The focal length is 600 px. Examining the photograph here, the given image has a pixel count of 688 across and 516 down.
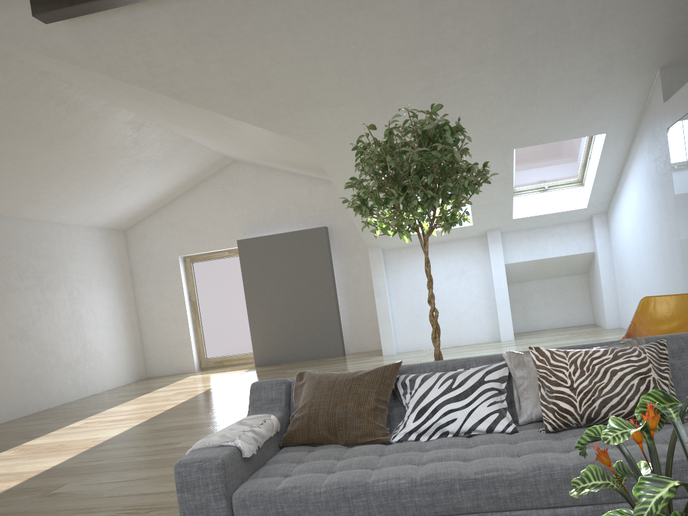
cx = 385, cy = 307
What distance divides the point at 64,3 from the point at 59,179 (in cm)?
418

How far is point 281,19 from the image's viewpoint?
500cm

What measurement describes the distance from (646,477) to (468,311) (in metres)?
8.35

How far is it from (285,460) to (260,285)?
8139 millimetres

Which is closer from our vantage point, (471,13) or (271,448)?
(271,448)

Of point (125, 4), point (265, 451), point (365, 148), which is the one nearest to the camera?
point (265, 451)

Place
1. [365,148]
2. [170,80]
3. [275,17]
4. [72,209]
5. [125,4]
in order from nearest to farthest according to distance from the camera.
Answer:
[365,148] < [125,4] < [275,17] < [170,80] < [72,209]

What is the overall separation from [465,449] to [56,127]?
22.1 feet

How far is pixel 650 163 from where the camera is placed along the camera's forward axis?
6579 mm

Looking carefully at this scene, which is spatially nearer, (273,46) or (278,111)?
(273,46)

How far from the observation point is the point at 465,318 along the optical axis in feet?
30.7

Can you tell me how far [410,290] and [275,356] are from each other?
108 inches

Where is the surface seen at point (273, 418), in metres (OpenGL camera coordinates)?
(-0.51, -0.51, -2.75)

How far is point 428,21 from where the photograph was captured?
5136 mm

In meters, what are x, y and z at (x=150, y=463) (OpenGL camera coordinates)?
(-1.77, -1.18, -4.51)

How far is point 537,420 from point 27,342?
8.14 meters

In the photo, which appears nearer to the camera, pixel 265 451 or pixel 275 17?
pixel 265 451

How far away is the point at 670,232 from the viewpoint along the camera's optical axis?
244 inches

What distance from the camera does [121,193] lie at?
31.2 ft

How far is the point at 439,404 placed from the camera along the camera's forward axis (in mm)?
2558

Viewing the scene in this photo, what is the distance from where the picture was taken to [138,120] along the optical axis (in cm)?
775

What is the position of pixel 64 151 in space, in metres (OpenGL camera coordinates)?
(-4.05, 1.97, -7.52)

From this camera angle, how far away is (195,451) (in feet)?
7.65
